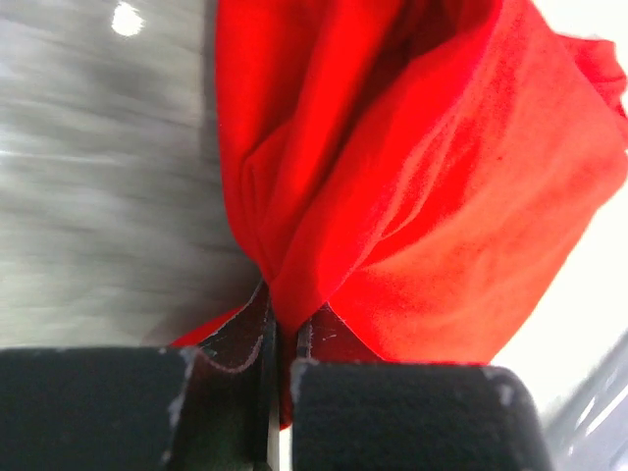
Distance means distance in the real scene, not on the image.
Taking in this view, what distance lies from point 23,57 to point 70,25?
15 mm

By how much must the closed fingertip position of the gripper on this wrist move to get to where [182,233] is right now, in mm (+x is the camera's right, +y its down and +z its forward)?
(-43, -20, -5)

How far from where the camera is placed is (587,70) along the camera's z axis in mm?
199

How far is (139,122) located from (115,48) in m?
0.021

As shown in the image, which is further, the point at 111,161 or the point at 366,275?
the point at 366,275

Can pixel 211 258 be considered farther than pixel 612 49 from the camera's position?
No

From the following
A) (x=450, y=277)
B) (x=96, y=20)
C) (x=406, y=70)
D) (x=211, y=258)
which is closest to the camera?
(x=96, y=20)

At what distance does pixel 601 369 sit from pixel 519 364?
1.138 ft

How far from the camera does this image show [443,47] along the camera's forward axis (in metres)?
0.124

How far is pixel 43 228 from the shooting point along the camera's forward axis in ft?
0.396

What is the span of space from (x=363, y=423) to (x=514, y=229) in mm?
199

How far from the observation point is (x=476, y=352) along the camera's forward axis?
229 mm

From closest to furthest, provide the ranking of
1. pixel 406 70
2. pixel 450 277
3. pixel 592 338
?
1. pixel 406 70
2. pixel 450 277
3. pixel 592 338

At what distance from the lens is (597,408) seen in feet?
2.308

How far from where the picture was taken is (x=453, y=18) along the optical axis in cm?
12.5

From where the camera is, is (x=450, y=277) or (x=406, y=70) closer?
(x=406, y=70)

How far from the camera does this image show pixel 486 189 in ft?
0.560

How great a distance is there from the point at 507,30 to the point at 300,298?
0.413 feet

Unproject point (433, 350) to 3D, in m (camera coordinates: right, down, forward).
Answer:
(0.065, 0.060, 0.205)

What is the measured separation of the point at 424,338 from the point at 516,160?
0.097 meters

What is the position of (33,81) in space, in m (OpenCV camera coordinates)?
(-0.075, -0.042, 0.102)

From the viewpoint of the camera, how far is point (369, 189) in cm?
11.8

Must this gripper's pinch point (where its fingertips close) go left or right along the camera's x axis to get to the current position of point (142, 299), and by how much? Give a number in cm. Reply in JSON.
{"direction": "left", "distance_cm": 6.1}

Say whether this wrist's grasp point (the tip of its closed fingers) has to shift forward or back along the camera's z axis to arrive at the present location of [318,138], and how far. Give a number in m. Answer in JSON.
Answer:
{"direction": "back", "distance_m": 0.037}

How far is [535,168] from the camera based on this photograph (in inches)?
7.21

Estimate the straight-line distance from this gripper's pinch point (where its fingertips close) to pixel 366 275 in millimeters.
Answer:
31

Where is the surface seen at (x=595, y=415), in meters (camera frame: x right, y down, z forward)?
(0.537, 0.337, 0.721)
